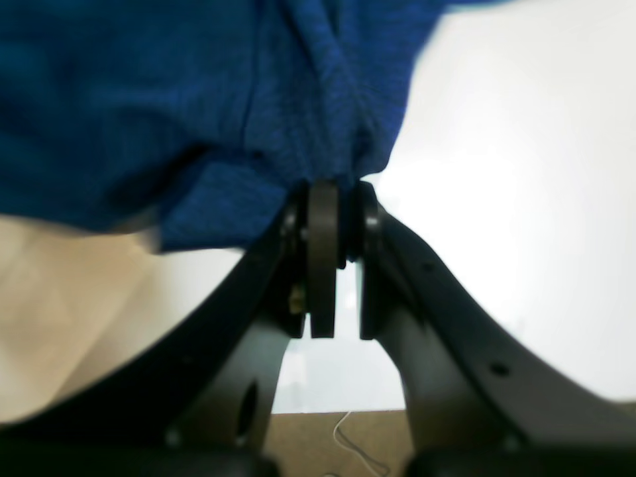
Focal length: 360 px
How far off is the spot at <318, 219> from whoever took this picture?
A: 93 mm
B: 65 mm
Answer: A
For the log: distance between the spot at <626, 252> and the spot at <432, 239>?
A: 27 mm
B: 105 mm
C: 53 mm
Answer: B
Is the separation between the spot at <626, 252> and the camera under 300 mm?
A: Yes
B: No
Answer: A
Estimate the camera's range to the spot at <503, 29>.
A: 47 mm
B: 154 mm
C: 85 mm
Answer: B
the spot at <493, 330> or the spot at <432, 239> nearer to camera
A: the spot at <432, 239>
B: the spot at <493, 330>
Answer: B
